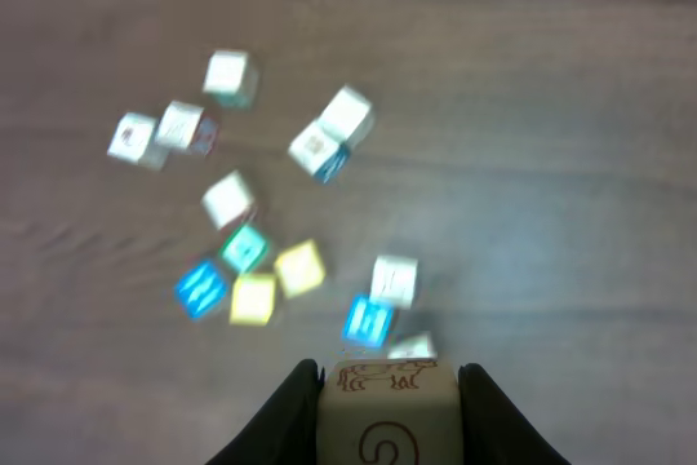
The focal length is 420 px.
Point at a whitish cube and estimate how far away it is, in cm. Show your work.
Pixel: (347, 116)
Opposite edges: (334, 137), (363, 98)
Size in pixels = √((363 − 334)² + (137 − 98)²) = 49 px
Physical size ≈ 3.8 cm
Distance from the camera = focal length × physical size / size in pixels = 420 × 3.8 / 49 = 32.6 cm
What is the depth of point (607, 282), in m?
0.32
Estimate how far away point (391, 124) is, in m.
0.35
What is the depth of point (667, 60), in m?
0.34
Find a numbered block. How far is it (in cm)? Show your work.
Pixel: (187, 131)
Opposite edges: (181, 151), (196, 105)
Size in pixels = √((196 − 181)² + (151 − 105)²) = 48 px
Physical size ≈ 3.9 cm
Distance from the camera = focal length × physical size / size in pixels = 420 × 3.9 / 48 = 34.1 cm
